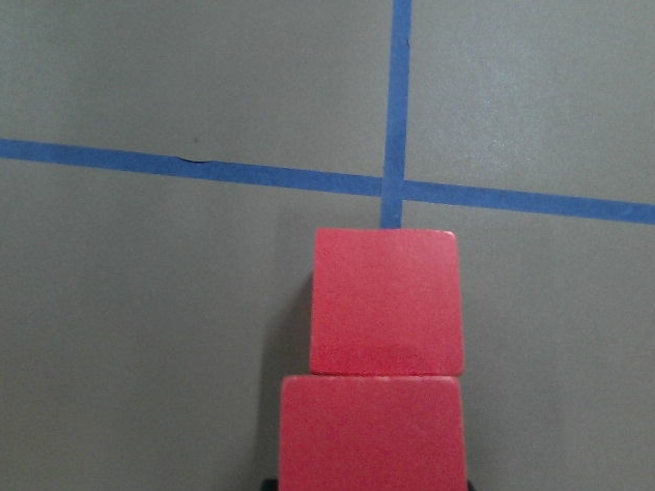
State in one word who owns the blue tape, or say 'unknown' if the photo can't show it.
Unknown
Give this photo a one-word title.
Blocks
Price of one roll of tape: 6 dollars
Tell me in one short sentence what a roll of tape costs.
A roll of tape costs 6 dollars.
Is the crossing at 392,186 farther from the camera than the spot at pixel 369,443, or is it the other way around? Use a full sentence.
Comparing the spot at pixel 369,443 and the crossing at 392,186, the more distant object is the crossing at 392,186.
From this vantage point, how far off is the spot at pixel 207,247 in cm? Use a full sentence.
From the viewpoint of this photo, the spot at pixel 207,247 is 21.9 centimetres away.
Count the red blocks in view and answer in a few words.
Two red blocks
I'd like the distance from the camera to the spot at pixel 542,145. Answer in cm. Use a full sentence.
The spot at pixel 542,145 appears at a camera distance of 23.3 centimetres.
